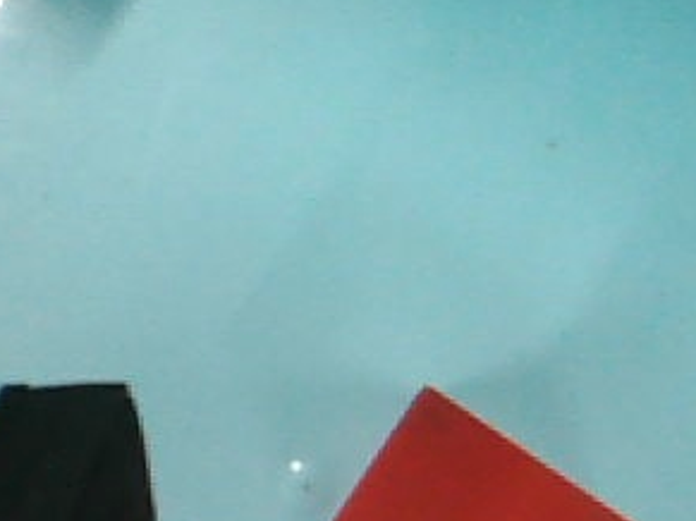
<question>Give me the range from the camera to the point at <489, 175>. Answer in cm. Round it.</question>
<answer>21 centimetres</answer>
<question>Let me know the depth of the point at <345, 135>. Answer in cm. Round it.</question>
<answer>22 centimetres</answer>
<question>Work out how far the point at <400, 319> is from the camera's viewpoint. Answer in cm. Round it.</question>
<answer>21 centimetres</answer>
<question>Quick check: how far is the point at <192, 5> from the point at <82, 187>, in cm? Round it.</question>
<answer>4 centimetres</answer>
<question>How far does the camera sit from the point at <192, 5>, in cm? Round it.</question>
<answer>22 centimetres</answer>
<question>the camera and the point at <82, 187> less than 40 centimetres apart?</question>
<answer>Yes</answer>
